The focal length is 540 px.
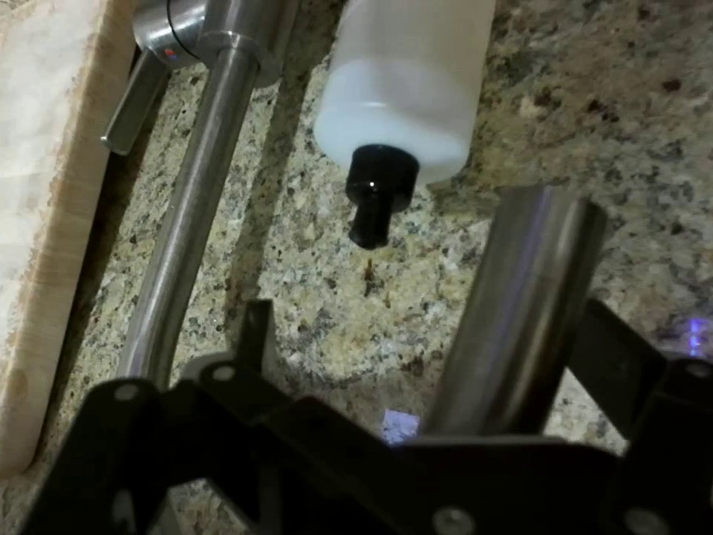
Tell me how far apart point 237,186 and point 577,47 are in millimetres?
203

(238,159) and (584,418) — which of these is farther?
(238,159)

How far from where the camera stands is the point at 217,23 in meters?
0.293

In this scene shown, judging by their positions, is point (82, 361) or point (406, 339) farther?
point (82, 361)

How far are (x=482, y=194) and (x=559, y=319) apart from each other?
137mm

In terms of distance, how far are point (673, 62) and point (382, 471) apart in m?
0.227

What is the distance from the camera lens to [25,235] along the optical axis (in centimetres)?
35.7

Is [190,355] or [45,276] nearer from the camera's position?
[190,355]

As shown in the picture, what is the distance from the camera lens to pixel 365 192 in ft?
0.690

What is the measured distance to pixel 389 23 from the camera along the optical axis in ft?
0.680

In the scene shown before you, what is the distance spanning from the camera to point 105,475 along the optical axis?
0.083 m

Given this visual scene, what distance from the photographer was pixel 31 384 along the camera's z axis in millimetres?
340

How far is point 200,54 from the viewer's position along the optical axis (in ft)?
0.997

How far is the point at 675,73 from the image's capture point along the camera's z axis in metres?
0.229

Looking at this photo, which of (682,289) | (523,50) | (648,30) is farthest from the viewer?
(523,50)

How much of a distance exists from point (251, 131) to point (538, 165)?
0.191 metres

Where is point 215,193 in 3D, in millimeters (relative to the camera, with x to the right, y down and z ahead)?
(-73, -38, 276)

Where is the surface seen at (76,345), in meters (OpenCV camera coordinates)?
(-0.197, 0.055, 0.373)

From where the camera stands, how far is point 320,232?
0.294 meters

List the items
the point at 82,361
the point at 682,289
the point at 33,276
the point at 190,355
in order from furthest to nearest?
the point at 82,361 → the point at 33,276 → the point at 190,355 → the point at 682,289

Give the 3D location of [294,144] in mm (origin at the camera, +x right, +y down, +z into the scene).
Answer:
(-38, -75, 330)

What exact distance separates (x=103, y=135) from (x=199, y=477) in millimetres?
274

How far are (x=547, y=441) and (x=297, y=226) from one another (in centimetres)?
22.2
